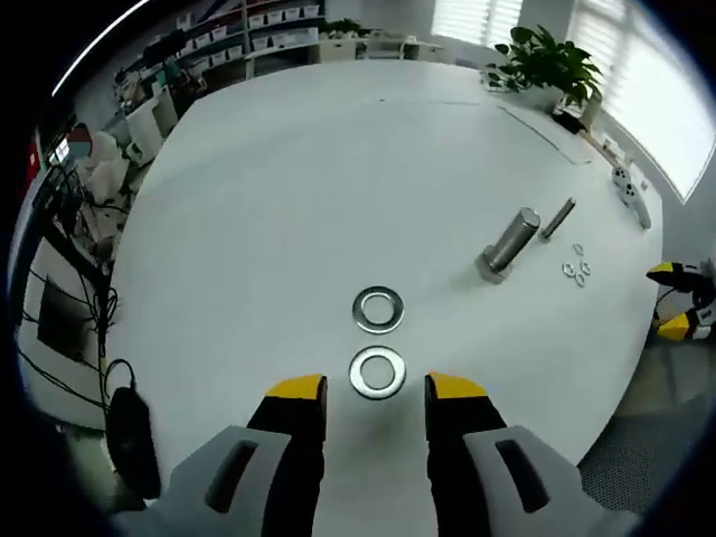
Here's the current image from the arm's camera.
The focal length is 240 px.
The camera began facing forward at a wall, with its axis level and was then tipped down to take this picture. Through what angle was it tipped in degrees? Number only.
60

